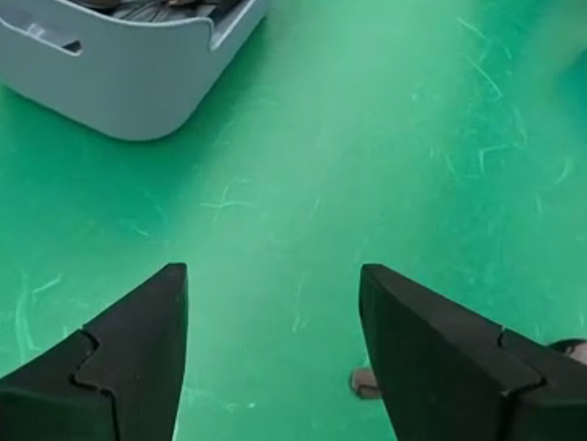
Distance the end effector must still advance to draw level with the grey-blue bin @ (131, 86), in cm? 21.6
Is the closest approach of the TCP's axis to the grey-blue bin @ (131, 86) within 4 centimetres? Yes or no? no
